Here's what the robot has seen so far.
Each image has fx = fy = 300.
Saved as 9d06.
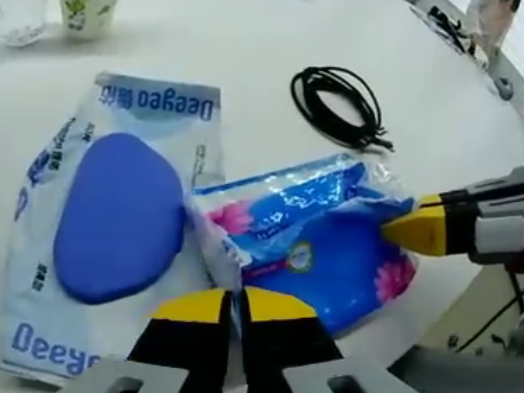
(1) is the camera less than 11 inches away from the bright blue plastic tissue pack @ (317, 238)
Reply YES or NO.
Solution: YES
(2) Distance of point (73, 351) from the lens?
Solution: Looks like 4.3 inches.
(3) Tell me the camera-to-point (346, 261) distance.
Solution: About 6.6 inches.
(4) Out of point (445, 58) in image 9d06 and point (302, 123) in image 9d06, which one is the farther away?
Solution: It would be point (445, 58) in image 9d06.
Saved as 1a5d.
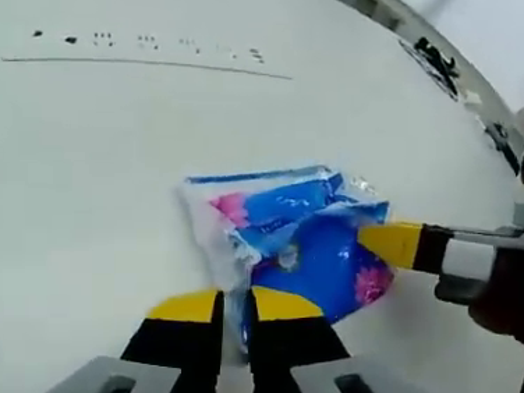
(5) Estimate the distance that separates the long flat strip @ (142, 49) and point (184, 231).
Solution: Around 6.9 inches.
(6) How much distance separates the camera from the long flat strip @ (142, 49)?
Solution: About 8.8 inches.
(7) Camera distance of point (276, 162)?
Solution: Point (276, 162) sits about 9.1 inches away.
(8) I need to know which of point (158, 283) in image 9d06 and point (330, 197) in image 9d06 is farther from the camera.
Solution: point (330, 197) in image 9d06
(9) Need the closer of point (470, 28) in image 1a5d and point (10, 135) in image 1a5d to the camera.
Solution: Point (10, 135) in image 1a5d.
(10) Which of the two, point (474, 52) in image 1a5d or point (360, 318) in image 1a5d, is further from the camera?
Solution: Point (474, 52) in image 1a5d is deeper.
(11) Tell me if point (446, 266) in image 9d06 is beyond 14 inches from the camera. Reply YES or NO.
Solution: NO
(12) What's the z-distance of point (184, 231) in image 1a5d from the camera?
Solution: Looks like 6.4 inches.
